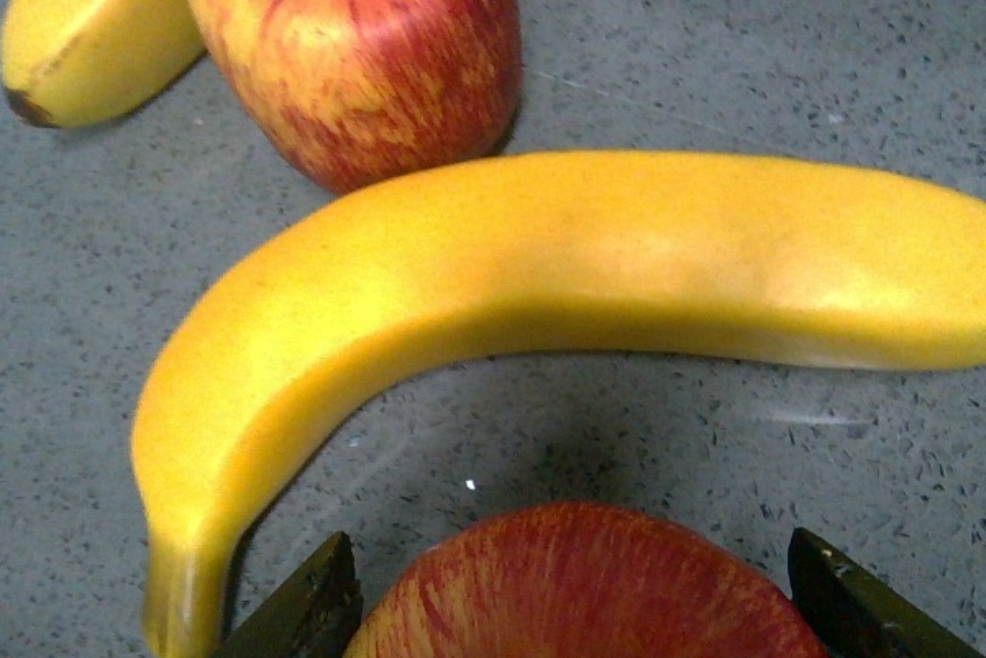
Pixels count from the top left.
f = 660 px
- Which vertical direction in image space decreases the gripper's distance from the banana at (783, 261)?
- Up
- Against the apple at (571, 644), is the banana down or up in the picture?
- Up
- Would getting the banana to the apple involve moving it closer to the camera or farther from the camera?
- Closer
- Would the gripper need to travel left to come in line with the banana, which stays still?
- No
- Which direction, right or left, gets the apple over to the banana?
- Right
